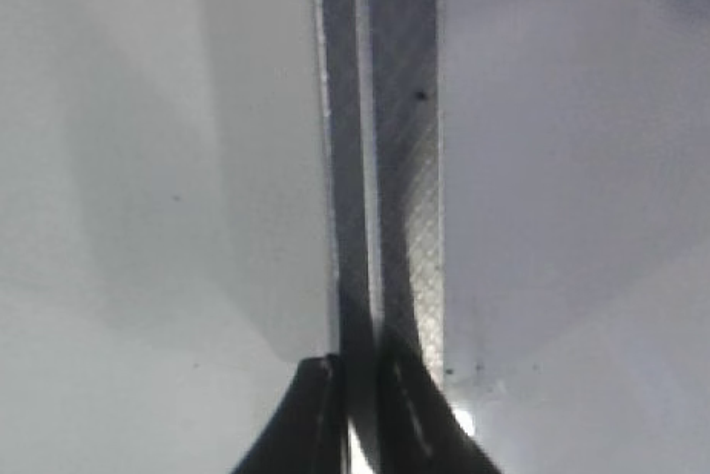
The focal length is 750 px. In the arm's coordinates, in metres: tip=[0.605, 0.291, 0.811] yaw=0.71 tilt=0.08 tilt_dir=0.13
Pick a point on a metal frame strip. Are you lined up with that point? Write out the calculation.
Metal frame strip: pixel (379, 102)
Where the gripper would land: (355, 356)
Gap right in the image ≈ 0.004 m
Gap up in the image ≈ 0.047 m
Image right, in the arm's axes = (cos(yaw), sin(yaw)) = (cos(0.71), sin(0.71)) = (0.758, 0.652)
Image up, in the arm's axes = (-sin(yaw), cos(yaw)) = (-0.652, 0.758)
Move = gap right * image right + gap up * image up = 0.004 * (0.758, 0.652) + 0.047 * (-0.652, 0.758) = (-0.028, 0.038) m
New position = tip + move = (0.605, 0.291) + (-0.028, 0.038) = (0.577, 0.329) m
Length of the move = sqrt((-0.028)^2 + 0.038^2) = 0.047 m
Lined up (within 0.02 m)? 0.047 >= 0.02, so no
